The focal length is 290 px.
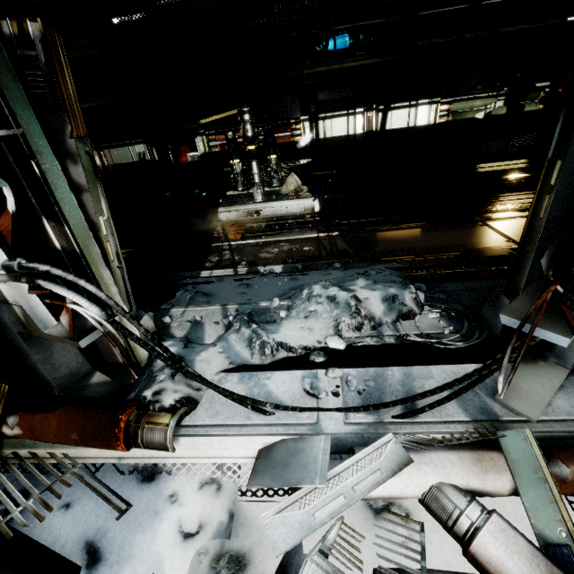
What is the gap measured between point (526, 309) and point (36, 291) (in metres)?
2.75

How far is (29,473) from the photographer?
225cm

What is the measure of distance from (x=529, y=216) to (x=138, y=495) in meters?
3.57

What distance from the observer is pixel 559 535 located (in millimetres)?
1514

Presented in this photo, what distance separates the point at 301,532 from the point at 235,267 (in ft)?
15.4

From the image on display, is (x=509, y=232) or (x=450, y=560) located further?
(x=509, y=232)

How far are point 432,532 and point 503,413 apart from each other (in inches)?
36.1

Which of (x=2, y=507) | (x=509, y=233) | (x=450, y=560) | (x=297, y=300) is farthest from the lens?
(x=509, y=233)

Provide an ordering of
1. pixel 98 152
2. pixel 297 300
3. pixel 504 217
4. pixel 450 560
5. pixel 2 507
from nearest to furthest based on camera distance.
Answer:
pixel 450 560 → pixel 2 507 → pixel 297 300 → pixel 504 217 → pixel 98 152

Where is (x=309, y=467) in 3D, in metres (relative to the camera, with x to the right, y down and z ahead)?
(0.14, 1.12, 1.78)

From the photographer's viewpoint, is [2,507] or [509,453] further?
[2,507]

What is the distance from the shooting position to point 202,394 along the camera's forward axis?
2.46 m

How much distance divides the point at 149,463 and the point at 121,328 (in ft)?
3.57

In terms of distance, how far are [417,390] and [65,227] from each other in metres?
2.95

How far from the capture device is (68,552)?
5.82 feet

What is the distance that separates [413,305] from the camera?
10.1ft

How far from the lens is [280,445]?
6.61 feet

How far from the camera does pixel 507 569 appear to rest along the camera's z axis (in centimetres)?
138

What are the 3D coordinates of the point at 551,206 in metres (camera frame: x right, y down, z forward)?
(1.88, -0.57, 2.04)

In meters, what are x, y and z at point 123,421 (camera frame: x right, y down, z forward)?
(-1.20, 0.98, 2.10)

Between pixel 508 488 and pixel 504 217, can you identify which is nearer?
pixel 508 488

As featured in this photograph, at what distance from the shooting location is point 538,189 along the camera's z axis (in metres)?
2.14

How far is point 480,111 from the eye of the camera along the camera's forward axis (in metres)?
8.39
